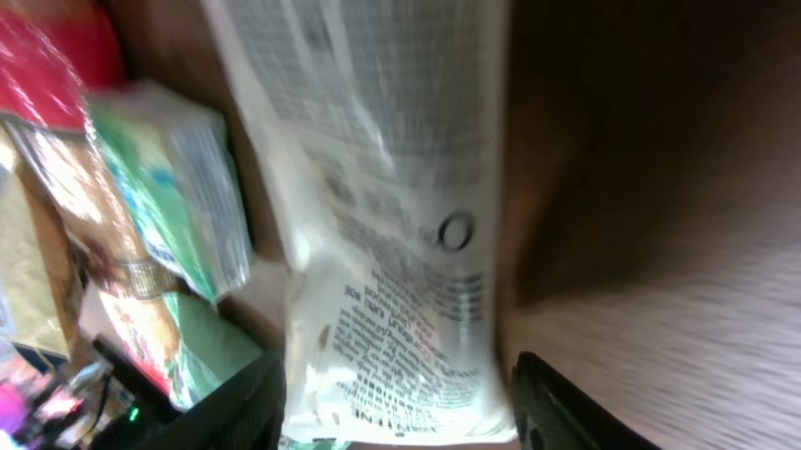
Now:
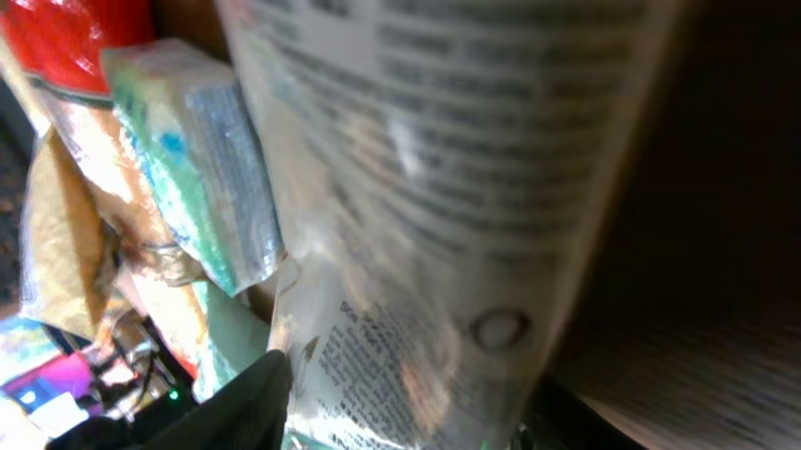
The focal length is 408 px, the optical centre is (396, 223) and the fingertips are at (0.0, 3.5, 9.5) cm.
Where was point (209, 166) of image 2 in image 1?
[192, 193]
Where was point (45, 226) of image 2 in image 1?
[15, 250]
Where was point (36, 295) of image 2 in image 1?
[7, 317]
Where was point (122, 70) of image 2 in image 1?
[108, 113]
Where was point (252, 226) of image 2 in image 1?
[228, 240]
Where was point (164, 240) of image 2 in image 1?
[137, 255]
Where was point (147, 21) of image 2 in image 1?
[119, 65]
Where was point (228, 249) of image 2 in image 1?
[208, 260]
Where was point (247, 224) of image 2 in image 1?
[223, 238]
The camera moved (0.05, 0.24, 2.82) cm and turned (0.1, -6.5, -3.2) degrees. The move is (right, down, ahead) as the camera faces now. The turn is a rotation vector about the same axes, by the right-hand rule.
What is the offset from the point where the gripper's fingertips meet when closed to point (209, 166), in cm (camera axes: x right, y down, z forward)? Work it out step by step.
Same point in image 1: (192, 193)
Lens distortion: small
With the camera's turn undone = (192, 193) rotated by (-0.1, 6.5, 3.2) degrees = (249, 186)
Parallax in x = 249 - 209 = 40 px
Pixels from centre = 249 - 396 = -147 px
Depth = (focal length · move right - pixels from centre · move ahead) / parallax = (408 · 0.05 - (-147) · 2.82) / 40 = (20.4 - (-414.54)) / 40 = 434.94 / 40 = 10.9 cm
Right of the camera = (x - centre x) · depth / focal length = (209 - 396) · 10.9 / 408 = -5.0 cm
Down from the camera = (y - centre y) · depth / focal length = (166 - 223) · 10.9 / 408 = -1.5 cm
From the fingertips = (right, down, depth) - fingertips = (-5.0, -1.5, 10.9) - (0.0, 3.5, 9.5) = (-5.0, -5.0, 1.4) cm
Between the fingers? no
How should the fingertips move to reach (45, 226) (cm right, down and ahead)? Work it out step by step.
Same point in image 1: (15, 250)
Lens distortion: small
With the camera's turn undone = (15, 250) rotated by (-0.1, 6.5, 3.2) degrees = (93, 230)
Parallax in x = 93 - 45 = 48 px
Pixels from centre = 93 - 396 = -303 px
Depth = (focal length · move right - pixels from centre · move ahead) / parallax = (408 · 0.05 - (-303) · 2.82) / 48 = (20.4 - (-854.46)) / 48 = 874.86 / 48 = 18.2 cm
Right of the camera ≈ -15.9 cm
Down from the camera ≈ 0.2 cm
From the fingertips = (right, down, depth) - fingertips = (-15.9, 0.2, 18.2) - (0.0, 3.5, 9.5) = (-15.9, -3.3, 8.7) cm
Between the fingers? no
